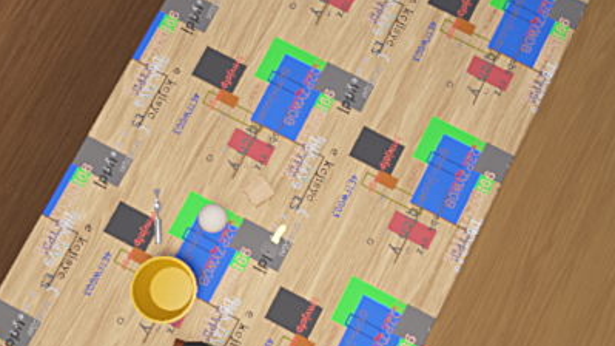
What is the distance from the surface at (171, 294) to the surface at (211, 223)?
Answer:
About 12.4 centimeters
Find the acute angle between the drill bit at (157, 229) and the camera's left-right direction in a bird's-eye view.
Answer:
About 86°
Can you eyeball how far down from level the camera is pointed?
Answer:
About 81°
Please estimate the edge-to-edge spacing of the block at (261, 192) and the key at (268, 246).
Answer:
About 4.2 centimeters
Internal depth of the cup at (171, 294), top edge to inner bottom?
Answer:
About 6.3 centimeters
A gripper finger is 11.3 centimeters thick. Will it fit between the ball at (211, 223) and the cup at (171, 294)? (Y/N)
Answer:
N
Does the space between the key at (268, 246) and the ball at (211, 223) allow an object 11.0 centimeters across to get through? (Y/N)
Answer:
N
